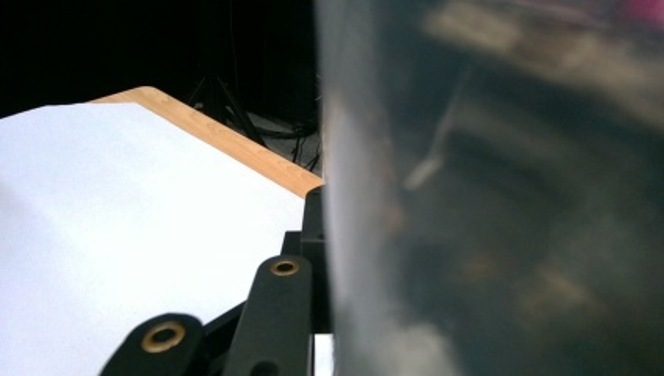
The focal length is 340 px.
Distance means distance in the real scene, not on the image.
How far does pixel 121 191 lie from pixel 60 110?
239 mm

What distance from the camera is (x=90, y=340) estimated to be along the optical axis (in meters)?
0.289

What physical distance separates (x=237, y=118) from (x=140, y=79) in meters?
0.450

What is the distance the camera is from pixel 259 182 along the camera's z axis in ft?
1.562

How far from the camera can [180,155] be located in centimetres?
49.4

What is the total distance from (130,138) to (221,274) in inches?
11.56

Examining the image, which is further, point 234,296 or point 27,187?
point 27,187

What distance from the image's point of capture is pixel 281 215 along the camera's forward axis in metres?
0.435

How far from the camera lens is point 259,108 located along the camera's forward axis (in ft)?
5.950

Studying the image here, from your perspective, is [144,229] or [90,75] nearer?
[144,229]

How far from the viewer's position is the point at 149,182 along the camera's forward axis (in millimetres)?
445

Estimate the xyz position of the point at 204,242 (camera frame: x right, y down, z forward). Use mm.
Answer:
(-143, 60, 385)

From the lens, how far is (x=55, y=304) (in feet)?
1.011

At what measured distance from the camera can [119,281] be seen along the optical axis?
1.098 ft

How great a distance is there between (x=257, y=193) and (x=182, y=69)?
1199 millimetres

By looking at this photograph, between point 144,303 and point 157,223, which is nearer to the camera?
point 144,303

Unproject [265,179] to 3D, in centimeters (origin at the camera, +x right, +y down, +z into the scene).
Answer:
(-9.2, -1.4, 48.3)

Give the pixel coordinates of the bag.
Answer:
[501,196]
